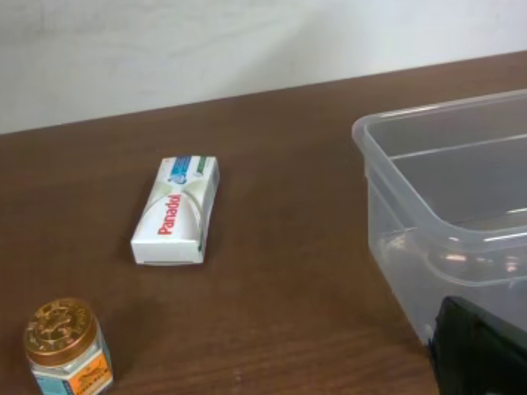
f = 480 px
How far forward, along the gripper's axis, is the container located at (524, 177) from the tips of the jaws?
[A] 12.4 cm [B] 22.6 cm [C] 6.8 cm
[B]

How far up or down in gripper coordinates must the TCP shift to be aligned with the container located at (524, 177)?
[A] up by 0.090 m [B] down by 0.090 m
[B]

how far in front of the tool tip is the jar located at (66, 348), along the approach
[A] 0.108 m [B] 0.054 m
[A]

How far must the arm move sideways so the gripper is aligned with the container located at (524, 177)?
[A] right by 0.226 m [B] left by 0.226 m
[A]

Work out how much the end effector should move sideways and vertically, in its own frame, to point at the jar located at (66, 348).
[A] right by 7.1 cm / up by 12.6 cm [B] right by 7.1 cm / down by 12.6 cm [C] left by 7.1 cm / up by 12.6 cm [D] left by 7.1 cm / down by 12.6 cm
[D]

